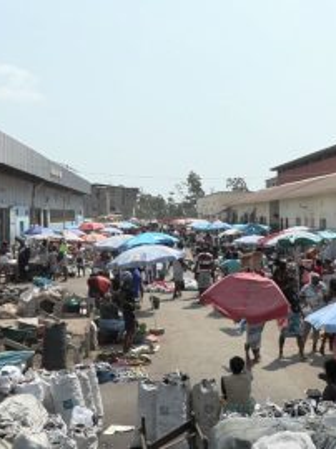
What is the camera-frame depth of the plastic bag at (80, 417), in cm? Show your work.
Edge pixels: (70, 416), (93, 416)
True size parallel to the image plane: about 27.6 cm
Size in the image = 93 - 70 = 23 px
Focal length: about 760 px
Distance from the camera = focal length * true size / size in the image = 760 * 27.6 / 23 = 912.0 cm
